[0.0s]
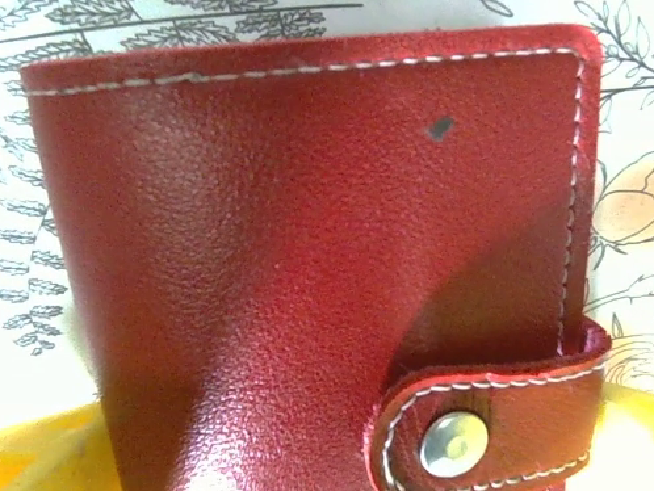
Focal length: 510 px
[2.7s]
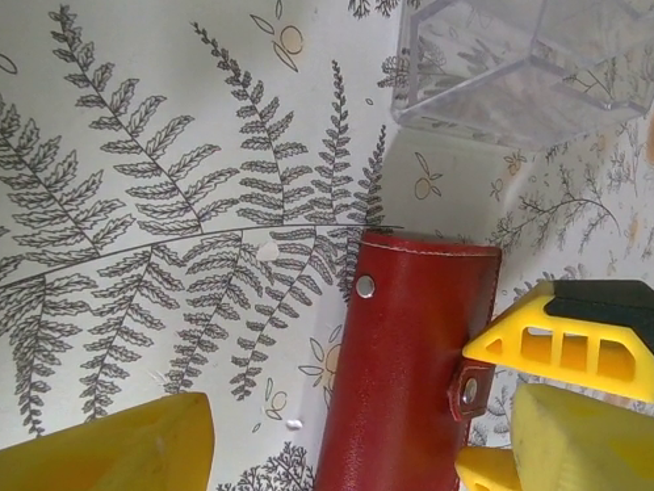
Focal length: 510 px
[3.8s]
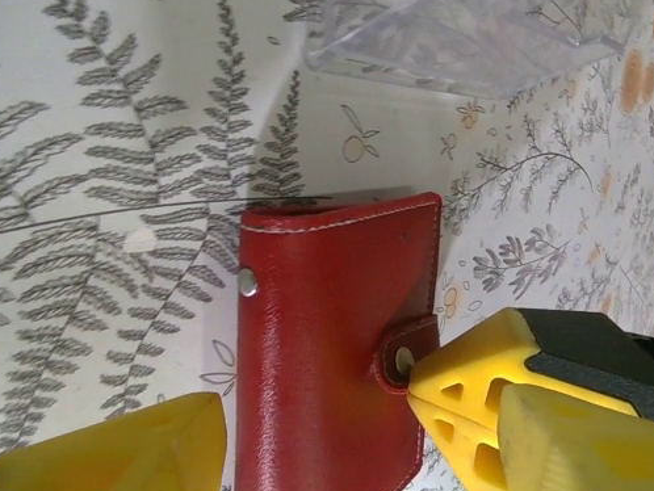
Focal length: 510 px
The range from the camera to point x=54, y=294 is 0.103 metres.
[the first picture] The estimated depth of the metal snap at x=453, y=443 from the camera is 0.070 metres.
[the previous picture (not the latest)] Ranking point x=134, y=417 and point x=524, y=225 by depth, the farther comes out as point x=524, y=225.
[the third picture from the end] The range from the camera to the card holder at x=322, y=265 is 0.065 metres.
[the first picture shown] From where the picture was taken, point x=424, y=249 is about 0.065 metres away.
